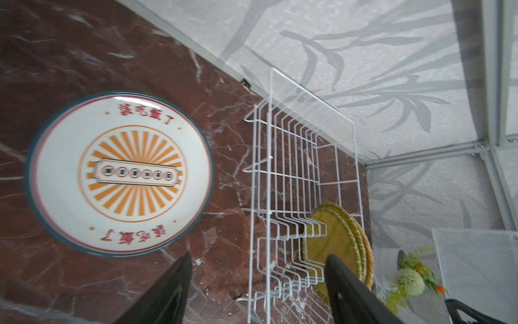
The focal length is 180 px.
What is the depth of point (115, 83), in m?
0.272
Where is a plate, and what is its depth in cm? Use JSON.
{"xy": [119, 179], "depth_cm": 23.6}
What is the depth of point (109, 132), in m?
0.237
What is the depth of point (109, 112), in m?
0.235
